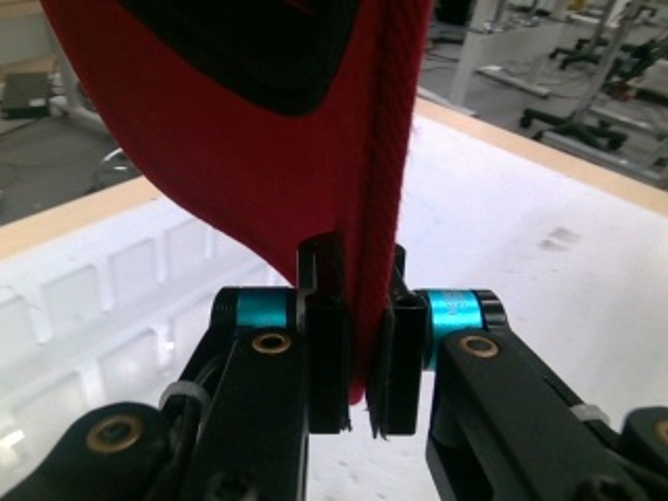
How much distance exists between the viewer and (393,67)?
0.201 feet

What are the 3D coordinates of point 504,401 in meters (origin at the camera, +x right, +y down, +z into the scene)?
(0.022, 0.020, 0.062)

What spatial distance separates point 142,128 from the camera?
121 mm

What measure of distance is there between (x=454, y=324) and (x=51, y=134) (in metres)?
2.058

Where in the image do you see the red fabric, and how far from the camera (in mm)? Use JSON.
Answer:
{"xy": [278, 126], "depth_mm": 91}

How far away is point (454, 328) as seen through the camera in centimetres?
8.4

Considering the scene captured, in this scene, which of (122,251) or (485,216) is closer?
(122,251)

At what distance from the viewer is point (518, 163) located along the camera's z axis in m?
0.566

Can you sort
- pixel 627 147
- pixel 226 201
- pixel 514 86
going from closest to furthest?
pixel 226 201 < pixel 627 147 < pixel 514 86

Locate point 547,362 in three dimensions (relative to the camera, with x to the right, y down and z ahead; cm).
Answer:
(15.0, 7.9, 32.9)

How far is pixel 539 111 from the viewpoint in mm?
2339

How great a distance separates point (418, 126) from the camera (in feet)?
2.030

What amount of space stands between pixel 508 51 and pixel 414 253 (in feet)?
8.074

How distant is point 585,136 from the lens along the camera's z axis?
2158 millimetres

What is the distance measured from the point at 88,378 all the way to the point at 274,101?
25.0 cm

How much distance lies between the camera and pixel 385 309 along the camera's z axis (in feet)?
0.275

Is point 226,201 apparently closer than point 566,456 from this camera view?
No

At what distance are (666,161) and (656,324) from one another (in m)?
2.040
